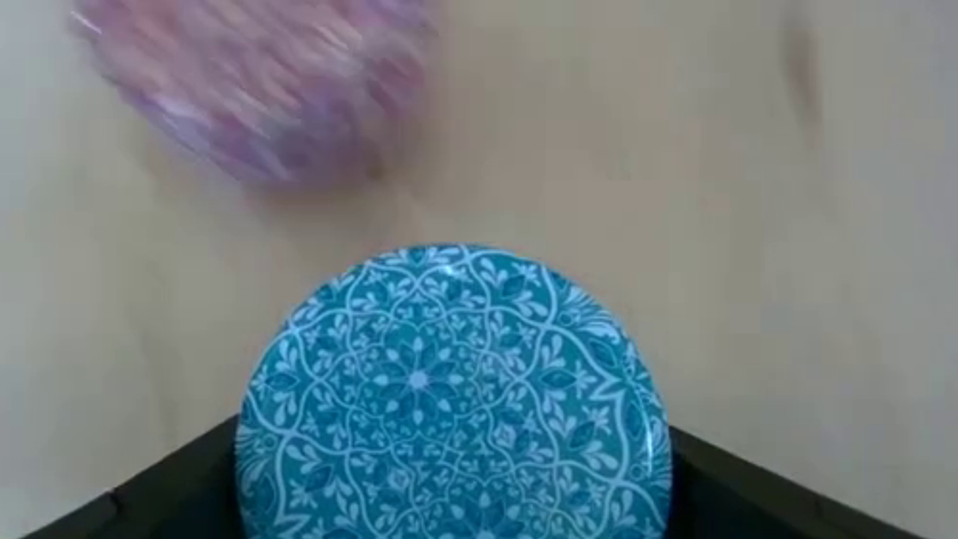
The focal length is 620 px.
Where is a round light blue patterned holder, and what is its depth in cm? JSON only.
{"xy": [455, 436], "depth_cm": 8.3}
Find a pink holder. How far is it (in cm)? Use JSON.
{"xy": [274, 79], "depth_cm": 9.5}
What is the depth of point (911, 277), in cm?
11.6
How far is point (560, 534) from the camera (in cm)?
8.2
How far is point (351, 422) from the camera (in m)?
0.08
